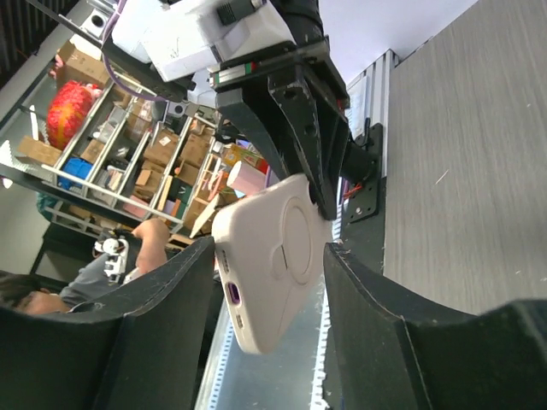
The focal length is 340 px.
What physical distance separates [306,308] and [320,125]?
16.86 inches

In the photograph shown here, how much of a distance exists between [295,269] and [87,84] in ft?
14.981

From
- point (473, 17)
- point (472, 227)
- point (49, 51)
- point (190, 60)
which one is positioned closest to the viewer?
point (190, 60)

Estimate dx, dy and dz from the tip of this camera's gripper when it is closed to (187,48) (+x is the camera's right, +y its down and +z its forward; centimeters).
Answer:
(-3.8, -9.1, 0.5)

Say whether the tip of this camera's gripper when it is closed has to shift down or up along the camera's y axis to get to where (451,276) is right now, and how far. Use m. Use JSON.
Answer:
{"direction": "down", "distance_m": 0.065}

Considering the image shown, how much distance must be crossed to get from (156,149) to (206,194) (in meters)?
0.982

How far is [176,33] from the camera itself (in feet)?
0.496

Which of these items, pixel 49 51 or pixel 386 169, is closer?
pixel 386 169

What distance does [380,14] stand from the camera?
66.8 centimetres

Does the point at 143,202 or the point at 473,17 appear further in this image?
the point at 143,202

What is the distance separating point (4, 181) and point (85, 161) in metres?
0.931

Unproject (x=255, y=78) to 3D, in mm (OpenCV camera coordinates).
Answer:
(-11, -75, 199)

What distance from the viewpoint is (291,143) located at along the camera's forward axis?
0.246m

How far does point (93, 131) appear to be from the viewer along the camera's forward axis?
3663 mm

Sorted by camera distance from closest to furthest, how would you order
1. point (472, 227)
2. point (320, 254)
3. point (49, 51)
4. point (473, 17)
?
point (320, 254), point (472, 227), point (473, 17), point (49, 51)

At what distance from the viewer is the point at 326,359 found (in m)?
0.503

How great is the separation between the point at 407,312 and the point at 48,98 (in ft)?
15.962

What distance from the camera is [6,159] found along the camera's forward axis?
3439mm

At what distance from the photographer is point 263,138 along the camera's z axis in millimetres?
234

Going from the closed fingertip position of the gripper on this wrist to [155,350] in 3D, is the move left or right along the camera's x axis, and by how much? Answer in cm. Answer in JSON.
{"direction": "left", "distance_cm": 2.4}

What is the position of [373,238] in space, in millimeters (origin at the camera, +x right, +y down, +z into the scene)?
(154, 54, 525)

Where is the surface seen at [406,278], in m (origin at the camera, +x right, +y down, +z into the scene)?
(0.174, 0.098, 0.440)

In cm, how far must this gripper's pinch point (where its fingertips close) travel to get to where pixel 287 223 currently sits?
5.3

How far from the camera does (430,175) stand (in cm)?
48.0

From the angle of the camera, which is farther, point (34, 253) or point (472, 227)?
point (34, 253)

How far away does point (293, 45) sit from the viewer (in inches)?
7.57

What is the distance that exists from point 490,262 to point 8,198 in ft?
14.672
